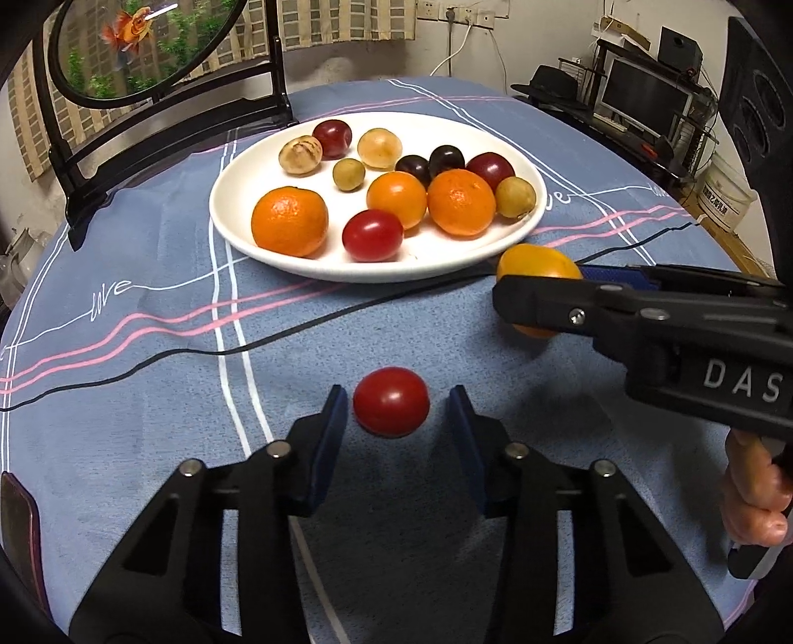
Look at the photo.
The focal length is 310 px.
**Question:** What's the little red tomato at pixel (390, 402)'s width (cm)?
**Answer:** Roughly 3.0 cm.

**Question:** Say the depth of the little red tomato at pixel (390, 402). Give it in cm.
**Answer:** It's roughly 10.8 cm from the lens.

